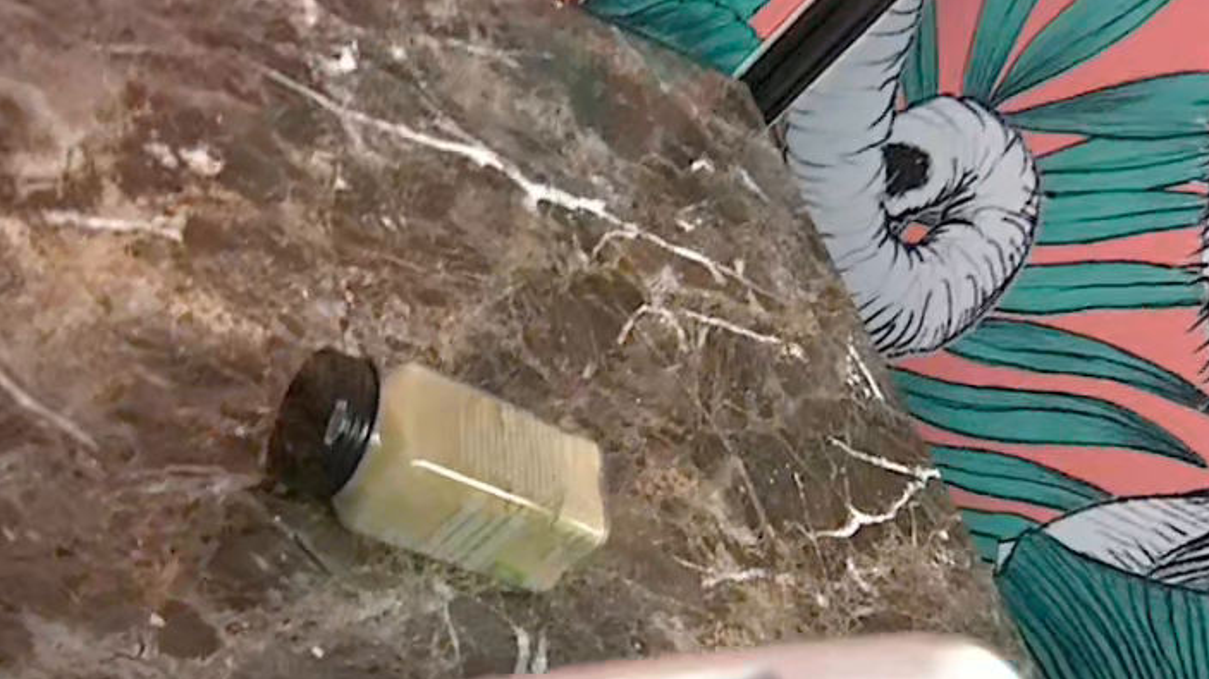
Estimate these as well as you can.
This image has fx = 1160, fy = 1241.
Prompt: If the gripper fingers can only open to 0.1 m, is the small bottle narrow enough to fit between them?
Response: Yes.

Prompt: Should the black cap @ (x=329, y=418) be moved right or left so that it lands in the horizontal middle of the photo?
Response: Right.

